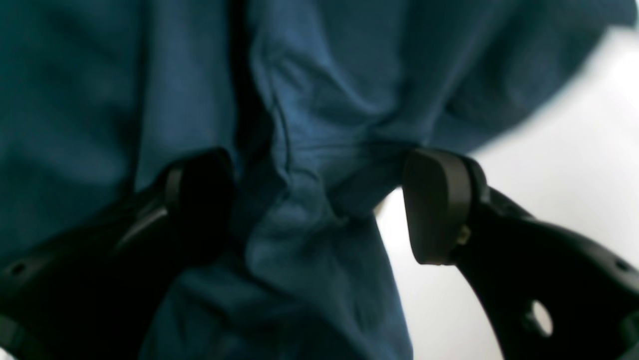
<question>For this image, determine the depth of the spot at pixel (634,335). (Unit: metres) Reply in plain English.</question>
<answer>In camera coordinates, the spot at pixel (634,335) has a depth of 0.044m.</answer>
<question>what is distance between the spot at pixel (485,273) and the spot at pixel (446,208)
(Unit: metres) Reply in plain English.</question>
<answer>The 3D distance between the spot at pixel (485,273) and the spot at pixel (446,208) comes to 0.021m.</answer>
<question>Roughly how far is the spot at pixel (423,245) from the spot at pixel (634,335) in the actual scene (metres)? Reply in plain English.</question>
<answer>The straight-line distance between the spot at pixel (423,245) and the spot at pixel (634,335) is 0.046m.</answer>
